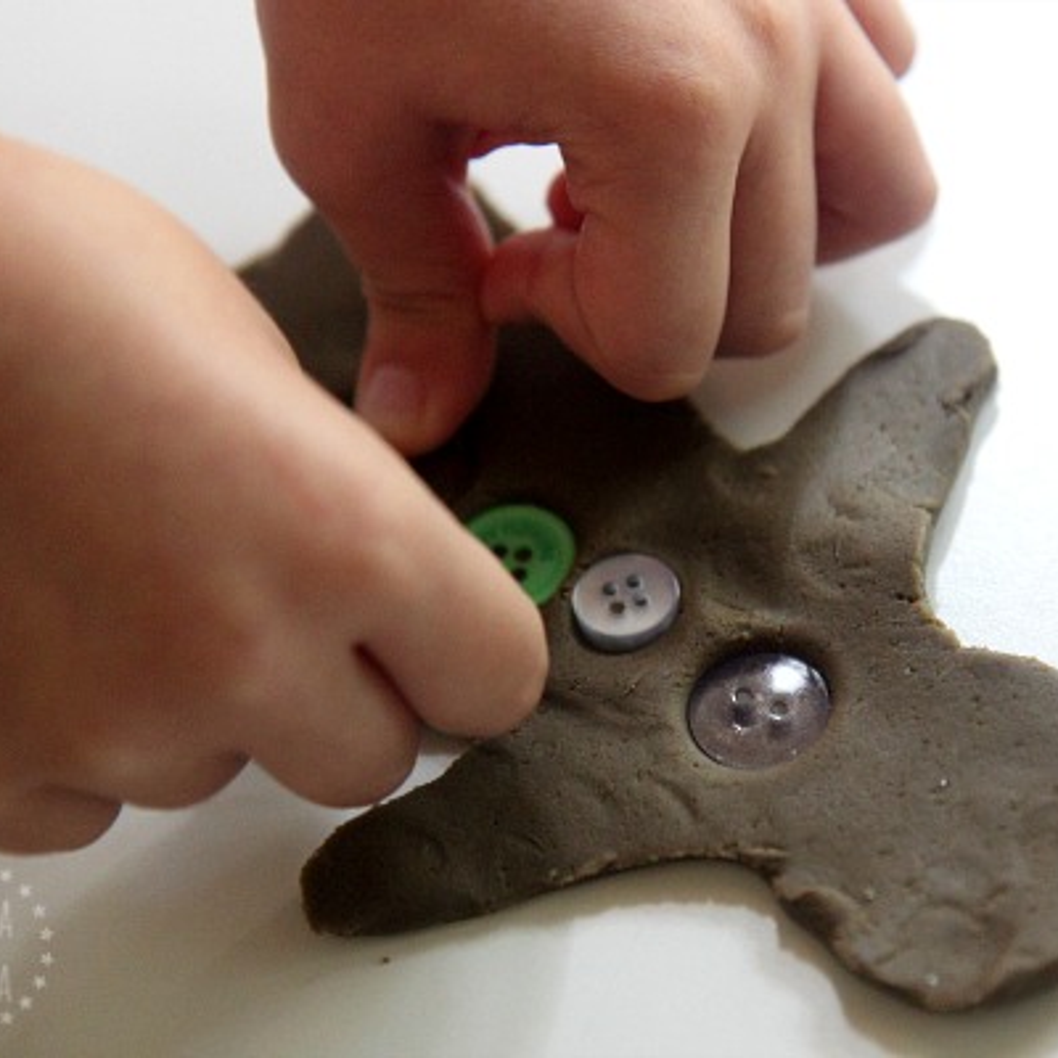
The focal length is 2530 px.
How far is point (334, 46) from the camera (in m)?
0.281
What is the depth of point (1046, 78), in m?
0.329
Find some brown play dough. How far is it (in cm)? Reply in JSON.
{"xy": [815, 575], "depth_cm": 27.2}
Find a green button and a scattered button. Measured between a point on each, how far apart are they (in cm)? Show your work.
Green button: pixel (527, 546), depth ≈ 28.6 cm
Scattered button: pixel (757, 710), depth ≈ 26.5 cm
Offset across the image ≈ 3.0 cm
Depth offset = 28.6 − 26.5 = 2.1 cm
Total distance = √(offset across the image² + depth offset²) = √(3.0² + 2.1²) = 3.7 cm
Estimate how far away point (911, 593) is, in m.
0.268
